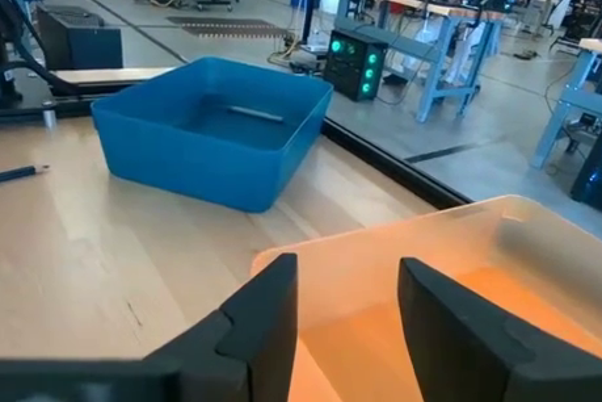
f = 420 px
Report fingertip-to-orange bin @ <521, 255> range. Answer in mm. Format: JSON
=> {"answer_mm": 315}
